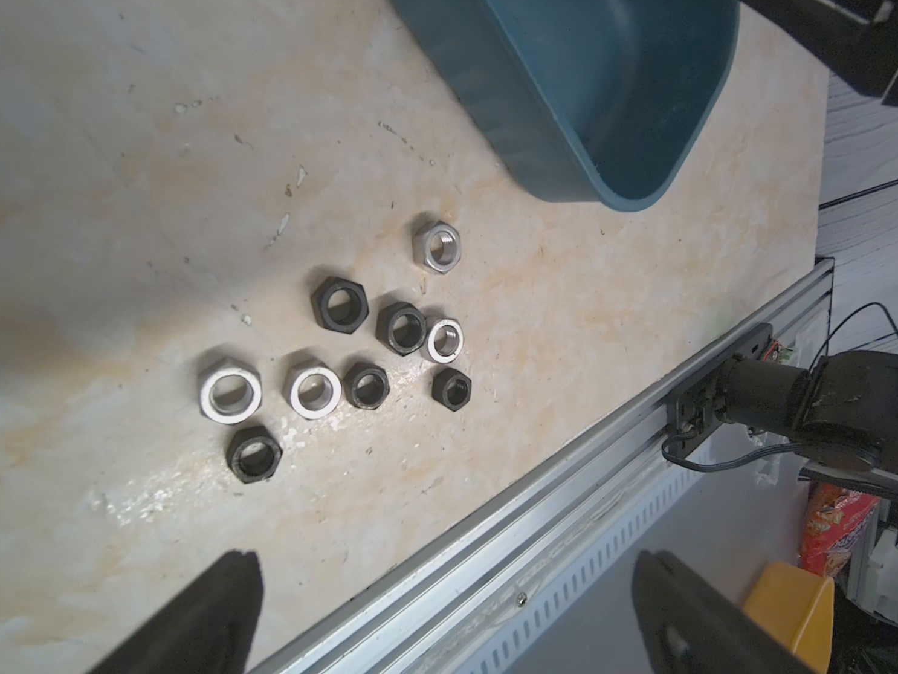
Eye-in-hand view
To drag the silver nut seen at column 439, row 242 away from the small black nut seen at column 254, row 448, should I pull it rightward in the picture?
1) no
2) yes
2
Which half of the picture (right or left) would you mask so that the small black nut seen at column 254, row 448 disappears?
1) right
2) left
2
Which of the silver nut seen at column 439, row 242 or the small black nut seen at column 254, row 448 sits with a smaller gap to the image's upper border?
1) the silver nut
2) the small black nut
1
